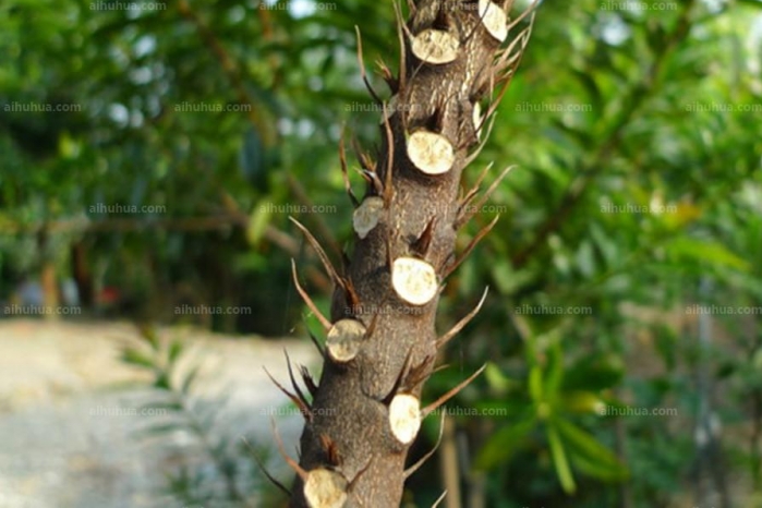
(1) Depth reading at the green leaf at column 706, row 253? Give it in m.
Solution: The scene depth at the green leaf at column 706, row 253 is 1.65 metres.
